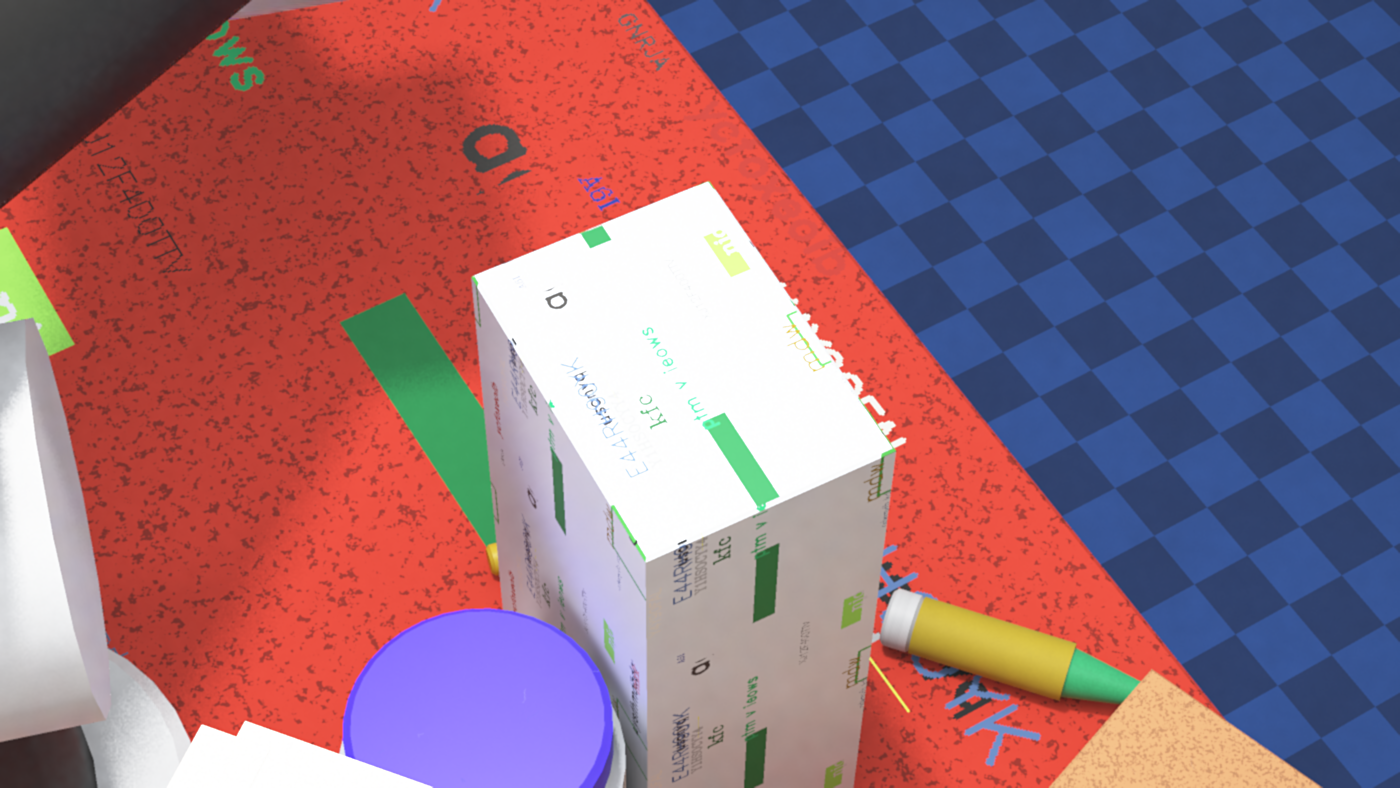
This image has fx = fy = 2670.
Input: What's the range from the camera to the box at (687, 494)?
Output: About 57.7 cm.
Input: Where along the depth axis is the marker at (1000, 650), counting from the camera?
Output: About 73.4 cm.
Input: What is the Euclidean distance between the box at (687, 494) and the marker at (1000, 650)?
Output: About 18.5 cm.
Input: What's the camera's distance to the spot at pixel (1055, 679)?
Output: About 73.1 cm.
